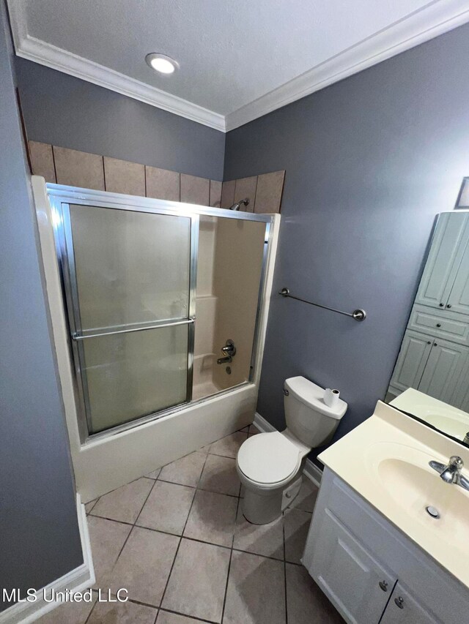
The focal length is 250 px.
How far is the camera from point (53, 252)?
104cm

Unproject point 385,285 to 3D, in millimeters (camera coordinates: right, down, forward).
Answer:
(714, -125, 1192)

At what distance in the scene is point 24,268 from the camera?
27.5 inches

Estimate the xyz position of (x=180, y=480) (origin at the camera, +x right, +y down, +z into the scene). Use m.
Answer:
(-0.35, 1.08, 1.61)

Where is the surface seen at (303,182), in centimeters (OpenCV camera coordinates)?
(41, -77, 149)

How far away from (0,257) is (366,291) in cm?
141

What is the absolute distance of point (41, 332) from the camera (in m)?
0.76

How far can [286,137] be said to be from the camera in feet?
5.05

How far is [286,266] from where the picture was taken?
167 cm

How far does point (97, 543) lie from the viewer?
1.27m

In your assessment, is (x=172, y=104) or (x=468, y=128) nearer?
(x=468, y=128)

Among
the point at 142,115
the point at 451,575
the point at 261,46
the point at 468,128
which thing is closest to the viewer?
the point at 451,575

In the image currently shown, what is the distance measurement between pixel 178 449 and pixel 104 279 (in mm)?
1231

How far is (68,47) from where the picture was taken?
1221 mm

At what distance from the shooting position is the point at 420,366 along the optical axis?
3.67 ft

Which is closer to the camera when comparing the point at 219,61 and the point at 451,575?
the point at 451,575

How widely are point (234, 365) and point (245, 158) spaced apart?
1665mm

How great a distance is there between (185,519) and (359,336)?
1.39 m

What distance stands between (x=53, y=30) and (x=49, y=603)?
246cm

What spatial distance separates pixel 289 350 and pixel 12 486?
146 centimetres

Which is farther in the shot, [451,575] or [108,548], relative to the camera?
[108,548]

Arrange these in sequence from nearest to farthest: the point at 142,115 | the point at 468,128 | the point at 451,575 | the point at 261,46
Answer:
1. the point at 451,575
2. the point at 468,128
3. the point at 261,46
4. the point at 142,115

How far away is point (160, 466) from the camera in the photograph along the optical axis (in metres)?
1.69
